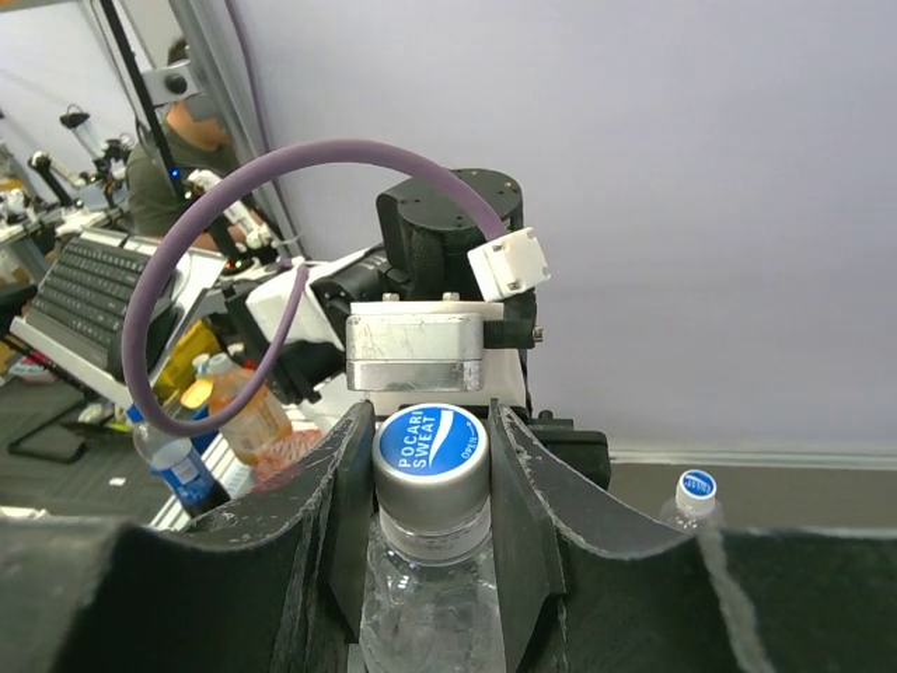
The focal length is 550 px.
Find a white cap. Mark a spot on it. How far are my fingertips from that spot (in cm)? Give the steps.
Where the fingertips would meet: pixel (434, 415), depth ≈ 14.9 cm
White cap: pixel (695, 490), depth ≈ 46.0 cm
Ahead = object depth − fingertip depth = 46.0 − 14.9 = 31.1 cm
Right of the fingertips ≈ 21.3 cm
Down from the fingertips ≈ 10.5 cm
Total distance = √(ahead² + right² + down²) = √(31.1² + 21.3² + 10.5²) = 39.1 cm
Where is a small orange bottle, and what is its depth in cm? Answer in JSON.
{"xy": [262, 424], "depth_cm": 87.6}
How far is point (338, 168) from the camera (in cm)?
69.7
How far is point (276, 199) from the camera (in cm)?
73.0
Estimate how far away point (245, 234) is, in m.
1.36
